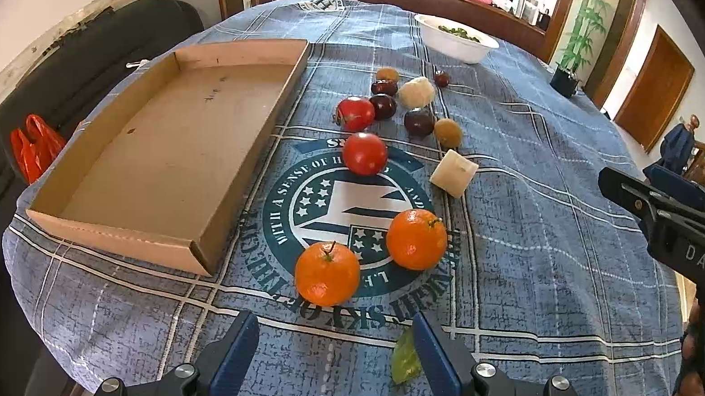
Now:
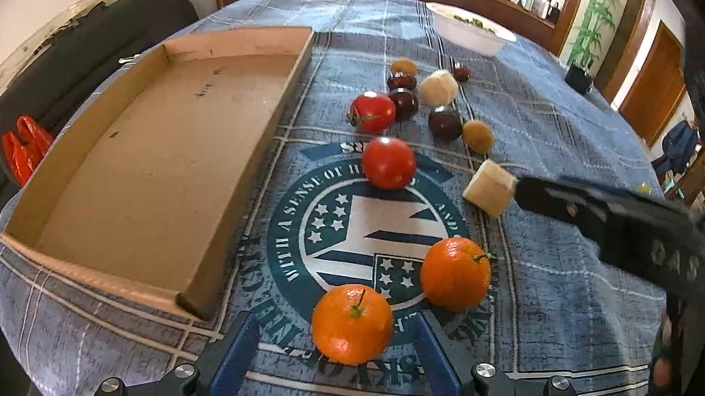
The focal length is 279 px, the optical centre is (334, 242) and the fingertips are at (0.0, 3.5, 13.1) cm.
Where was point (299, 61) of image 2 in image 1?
[294, 71]
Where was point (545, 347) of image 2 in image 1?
[506, 309]
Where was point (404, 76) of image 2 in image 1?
[386, 82]
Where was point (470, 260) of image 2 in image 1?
[426, 225]
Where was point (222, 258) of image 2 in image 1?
[226, 227]
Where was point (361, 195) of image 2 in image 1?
[341, 180]
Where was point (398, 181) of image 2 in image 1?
[372, 169]
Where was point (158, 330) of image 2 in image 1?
[169, 285]
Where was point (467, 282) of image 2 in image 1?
[424, 245]
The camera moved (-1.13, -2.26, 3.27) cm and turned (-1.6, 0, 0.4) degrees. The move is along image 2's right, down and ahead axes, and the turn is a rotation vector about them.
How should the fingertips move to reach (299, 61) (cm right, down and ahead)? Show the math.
Same point in image 1: (294, 71)
Lens distortion: too large to triangulate
Depth by eye ≈ 19.3 cm
Right of the camera ≈ -2.8 cm
Down from the camera ≈ -14.8 cm
From the fingertips = (right, down, depth) - fingertips = (-2.8, -14.8, 19.3) - (0.0, 3.5, 13.1) = (-2.8, -18.3, 6.2) cm
Would the fingertips close on that exact spot? no
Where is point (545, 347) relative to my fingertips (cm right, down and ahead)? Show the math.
Same point in image 1: (506, 309)
Lens distortion: too large to triangulate
Depth by eye ≈ 11.8 cm
Right of the camera ≈ 12.2 cm
Down from the camera ≈ 6.1 cm
From the fingertips = (right, down, depth) - fingertips = (12.2, 6.1, 11.8) - (0.0, 3.5, 13.1) = (12.2, 2.6, -1.3) cm
Would the fingertips close on that exact spot? no
